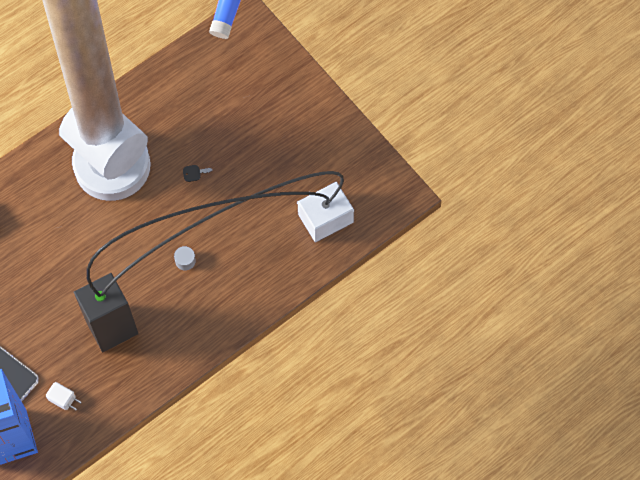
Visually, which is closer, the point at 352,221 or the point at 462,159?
the point at 352,221

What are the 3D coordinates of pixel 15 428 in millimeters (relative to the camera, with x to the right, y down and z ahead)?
(-437, 271, 2337)

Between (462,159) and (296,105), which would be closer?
(296,105)

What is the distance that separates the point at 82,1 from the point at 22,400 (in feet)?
2.230

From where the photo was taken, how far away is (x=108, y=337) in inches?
97.82

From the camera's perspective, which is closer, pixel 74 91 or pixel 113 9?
pixel 74 91

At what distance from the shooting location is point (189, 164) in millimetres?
2652

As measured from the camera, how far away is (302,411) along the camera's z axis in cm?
340.4

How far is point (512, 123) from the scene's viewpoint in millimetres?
3661

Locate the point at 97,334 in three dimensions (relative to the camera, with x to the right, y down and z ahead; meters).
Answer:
(-0.335, 0.142, 2.452)

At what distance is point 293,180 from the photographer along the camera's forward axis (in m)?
2.453

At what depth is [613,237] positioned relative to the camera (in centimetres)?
355.0

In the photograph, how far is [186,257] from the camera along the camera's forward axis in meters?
2.564

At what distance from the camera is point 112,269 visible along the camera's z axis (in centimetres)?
258.2

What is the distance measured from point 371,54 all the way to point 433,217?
1.410 ft

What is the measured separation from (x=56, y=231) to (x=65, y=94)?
3.773 ft

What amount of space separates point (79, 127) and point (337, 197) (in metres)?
0.417
